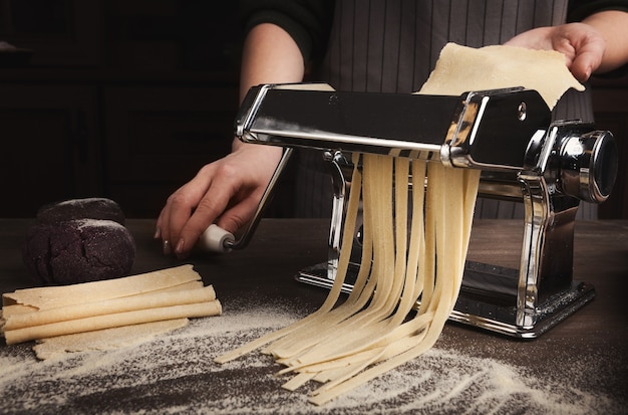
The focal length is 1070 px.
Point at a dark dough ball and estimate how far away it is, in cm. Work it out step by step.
Pixel: (78, 251)
Edge pixels: (23, 253), (134, 248)
Apparent size = √((134 − 23)² + (253 − 248)²) = 111 px
Physical size ≈ 7.9 cm
Distance from the camera = focal length × physical size / apparent size = 1070 × 7.9 / 111 = 76.2 cm
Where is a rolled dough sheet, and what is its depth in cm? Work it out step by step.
Pixel: (501, 71)
Edge pixels: (434, 69), (573, 75)
Apparent size = √((573 − 434)² + (75 − 69)²) = 139 px
Physical size ≈ 9.0 cm
Distance from the camera = focal length × physical size / apparent size = 1070 × 9.0 / 139 = 69.3 cm
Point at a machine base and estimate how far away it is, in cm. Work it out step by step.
Pixel: (486, 297)
Edge pixels: (297, 275), (588, 301)
Apparent size = √((588 − 297)² + (301 − 275)²) = 292 px
Physical size ≈ 20.2 cm
Distance from the camera = focal length × physical size / apparent size = 1070 × 20.2 / 292 = 74.0 cm
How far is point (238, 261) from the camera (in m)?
0.844
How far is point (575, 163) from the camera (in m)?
0.686
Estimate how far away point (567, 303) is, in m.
0.736
